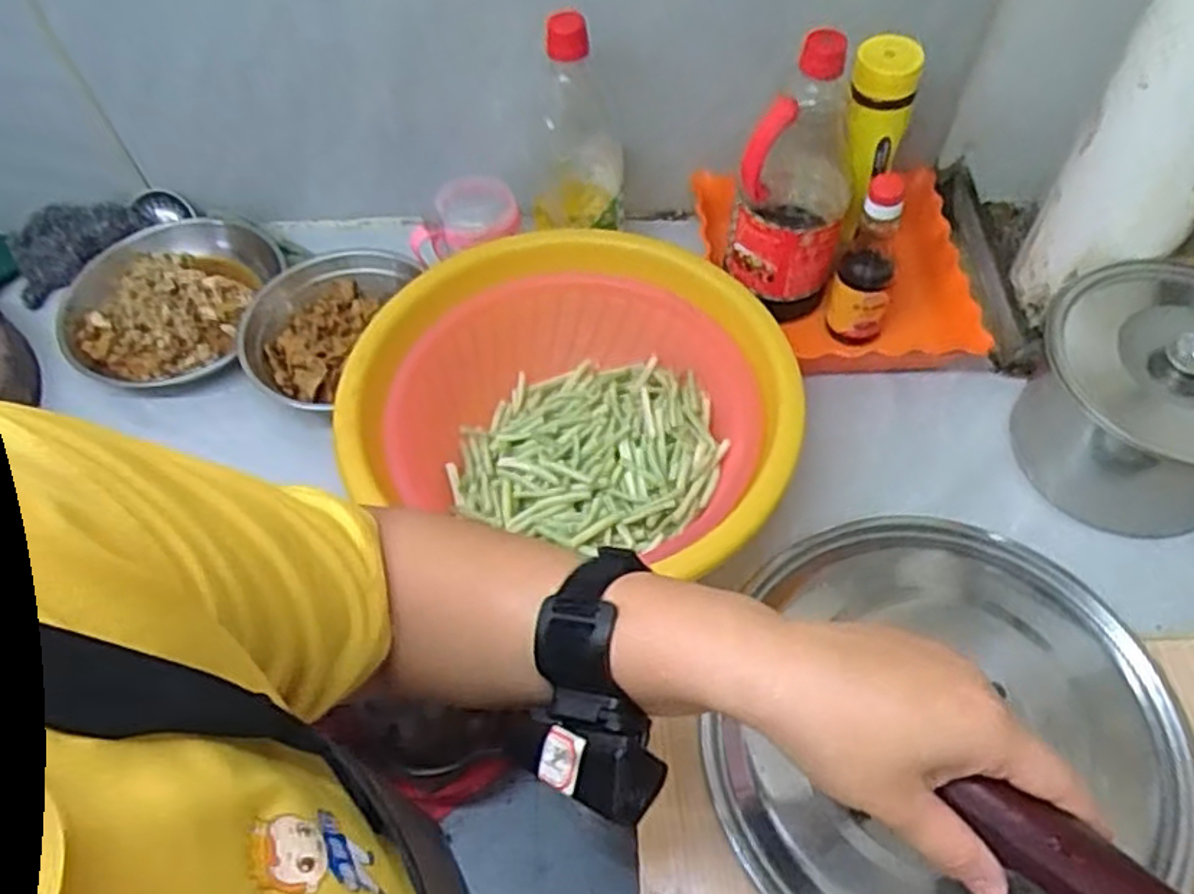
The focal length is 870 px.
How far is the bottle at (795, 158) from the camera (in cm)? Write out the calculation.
Endpoints: (825, 28), (776, 320)
True size ≈ 25.1 cm
Apparent size = √((825 - 776)² + (320 - 28)²) = 296 px
Distance from the camera = focal length × true size / apparent size = 870 × 25.1 / 296 = 73.8 cm
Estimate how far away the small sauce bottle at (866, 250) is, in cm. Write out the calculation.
Endpoints: (886, 171), (848, 344)
True size ≈ 15.4 cm
Apparent size = √((886 - 848)² + (344 - 171)²) = 177 px
Distance from the camera = focal length × true size / apparent size = 870 × 15.4 / 177 = 75.7 cm
